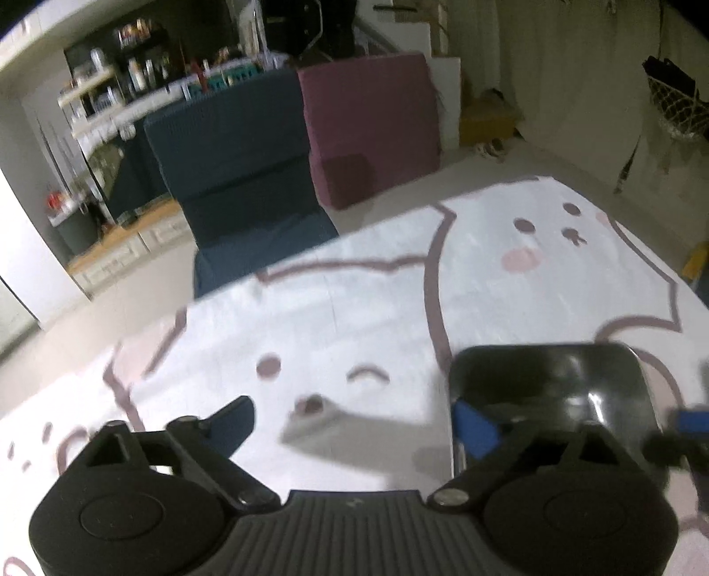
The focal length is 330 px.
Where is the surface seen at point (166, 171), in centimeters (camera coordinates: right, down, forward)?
(-45.6, -37.0, 65.0)

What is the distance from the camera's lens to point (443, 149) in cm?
195.3

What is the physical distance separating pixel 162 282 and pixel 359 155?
117.3cm

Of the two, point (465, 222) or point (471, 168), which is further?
point (471, 168)

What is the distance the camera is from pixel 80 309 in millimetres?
1468

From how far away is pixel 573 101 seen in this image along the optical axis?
1493mm

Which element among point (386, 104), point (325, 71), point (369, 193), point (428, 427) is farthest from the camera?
point (369, 193)

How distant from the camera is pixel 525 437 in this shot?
7.9cm

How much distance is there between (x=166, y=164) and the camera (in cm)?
63.6

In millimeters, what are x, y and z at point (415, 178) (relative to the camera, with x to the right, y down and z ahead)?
(362, -854, 1793)

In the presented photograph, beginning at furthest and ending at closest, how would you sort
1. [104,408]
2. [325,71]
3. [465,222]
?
[325,71] > [465,222] > [104,408]

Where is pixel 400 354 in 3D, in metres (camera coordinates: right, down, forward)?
(0.032, 0.021, 0.227)

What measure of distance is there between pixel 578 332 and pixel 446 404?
4.96 inches

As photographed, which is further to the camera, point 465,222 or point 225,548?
point 465,222

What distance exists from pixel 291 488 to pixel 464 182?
1.924 m

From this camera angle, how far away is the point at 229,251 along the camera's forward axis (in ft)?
2.781

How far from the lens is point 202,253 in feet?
2.827

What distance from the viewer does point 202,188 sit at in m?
0.730

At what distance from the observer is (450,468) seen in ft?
0.577

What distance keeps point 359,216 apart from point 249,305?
1445 millimetres

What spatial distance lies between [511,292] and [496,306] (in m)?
0.022

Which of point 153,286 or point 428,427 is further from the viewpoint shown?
point 153,286

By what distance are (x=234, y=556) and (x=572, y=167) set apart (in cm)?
266.1
